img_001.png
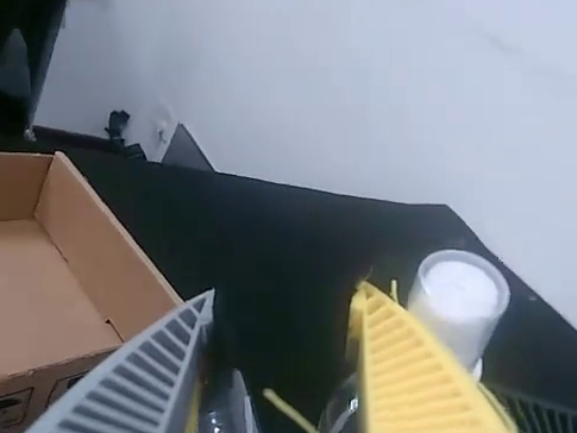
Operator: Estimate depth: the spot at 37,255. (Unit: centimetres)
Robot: 35.4 cm
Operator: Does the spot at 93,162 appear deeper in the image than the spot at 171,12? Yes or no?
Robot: no
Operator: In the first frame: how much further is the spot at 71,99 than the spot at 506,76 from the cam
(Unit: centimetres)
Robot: 105.6 cm
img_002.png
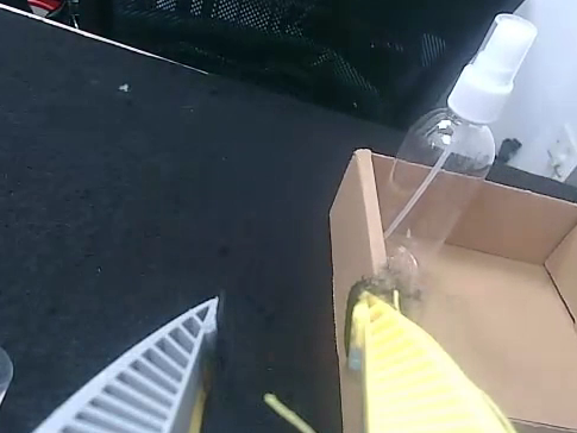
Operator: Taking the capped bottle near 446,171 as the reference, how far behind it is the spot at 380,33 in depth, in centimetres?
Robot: 32.4 cm
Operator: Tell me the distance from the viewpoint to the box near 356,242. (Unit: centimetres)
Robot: 26.1 cm
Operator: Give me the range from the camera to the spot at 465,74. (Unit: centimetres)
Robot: 24.5 cm
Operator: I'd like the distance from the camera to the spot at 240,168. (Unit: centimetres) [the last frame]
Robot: 35.5 cm
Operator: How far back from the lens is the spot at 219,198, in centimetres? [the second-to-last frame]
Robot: 51.9 cm
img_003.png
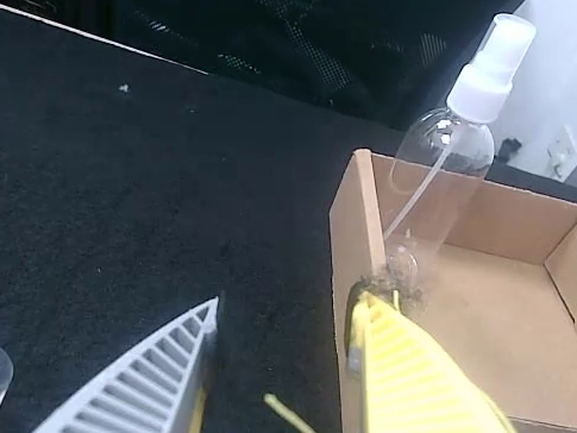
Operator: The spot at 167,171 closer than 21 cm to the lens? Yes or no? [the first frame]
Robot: no
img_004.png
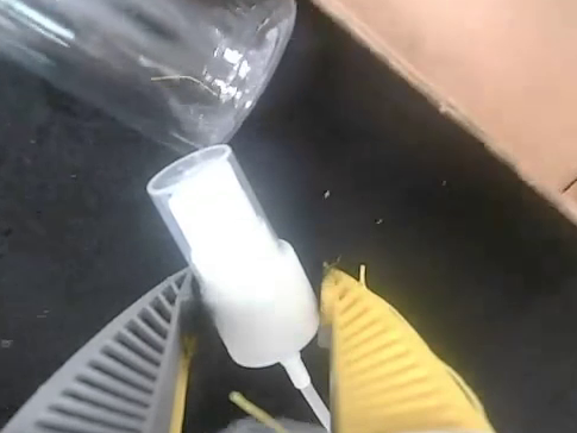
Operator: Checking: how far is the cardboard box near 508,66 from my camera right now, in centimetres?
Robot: 16.2 cm
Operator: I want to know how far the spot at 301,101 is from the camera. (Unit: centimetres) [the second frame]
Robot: 44.2 cm
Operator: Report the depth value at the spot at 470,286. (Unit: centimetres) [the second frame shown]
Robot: 32.8 cm
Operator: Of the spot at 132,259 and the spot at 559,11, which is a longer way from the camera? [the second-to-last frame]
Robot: the spot at 559,11
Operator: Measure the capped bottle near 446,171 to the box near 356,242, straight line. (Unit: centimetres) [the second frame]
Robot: 5.4 cm
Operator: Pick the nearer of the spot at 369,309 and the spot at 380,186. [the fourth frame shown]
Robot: the spot at 369,309
